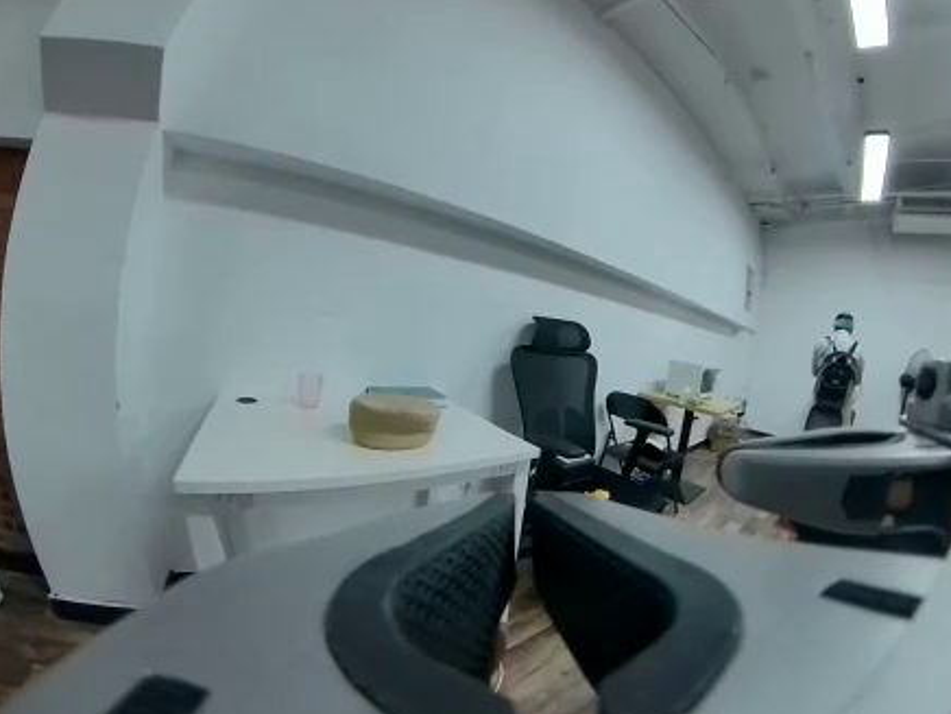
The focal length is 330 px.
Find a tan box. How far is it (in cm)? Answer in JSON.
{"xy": [395, 420], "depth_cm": 71.0}
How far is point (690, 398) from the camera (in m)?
2.10
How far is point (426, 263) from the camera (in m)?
1.25
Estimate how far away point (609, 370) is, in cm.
206.3
